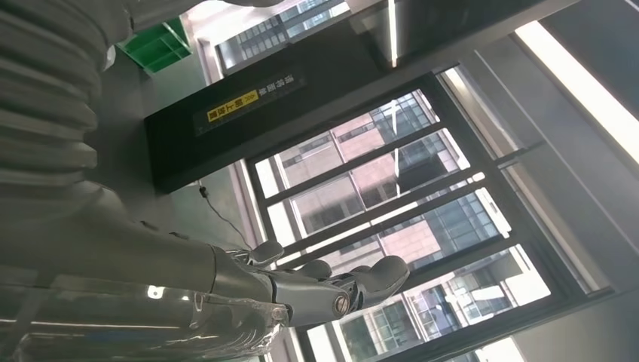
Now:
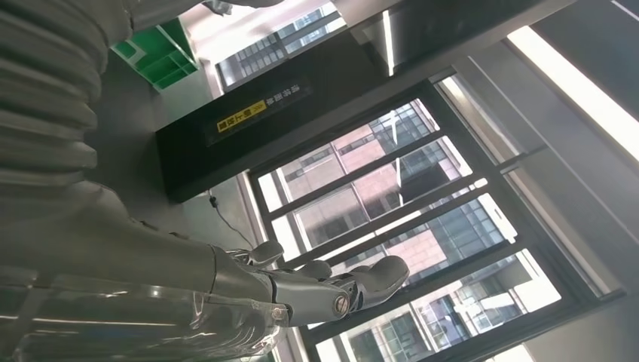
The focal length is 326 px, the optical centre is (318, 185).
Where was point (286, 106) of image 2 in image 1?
[279, 97]
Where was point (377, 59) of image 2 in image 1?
[375, 50]
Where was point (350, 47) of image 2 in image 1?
[346, 37]
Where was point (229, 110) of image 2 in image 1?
[220, 99]
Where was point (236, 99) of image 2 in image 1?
[228, 89]
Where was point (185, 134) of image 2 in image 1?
[175, 122]
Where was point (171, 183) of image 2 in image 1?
[159, 173]
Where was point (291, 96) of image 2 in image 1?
[285, 87]
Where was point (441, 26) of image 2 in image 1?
[443, 19]
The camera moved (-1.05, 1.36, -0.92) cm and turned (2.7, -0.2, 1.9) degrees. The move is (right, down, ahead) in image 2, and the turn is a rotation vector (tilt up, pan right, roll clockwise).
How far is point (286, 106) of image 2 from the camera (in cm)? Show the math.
Match in image 1: (279, 97)
Lens distortion: small
Without the rotation = (279, 97) rotated by (-2.7, 0.2, -1.9) degrees = (278, 115)
Disparity in y = 115 - 106 = 9 px, too small to triangulate
Estimated depth: about 46.4 cm
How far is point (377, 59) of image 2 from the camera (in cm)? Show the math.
Match in image 1: (375, 50)
Lens distortion: small
Without the rotation = (375, 50) rotated by (-2.7, 0.2, -1.9) degrees = (371, 66)
Disparity in y = 66 - 59 = 7 px, too small to triangulate
Estimated depth: about 45.2 cm
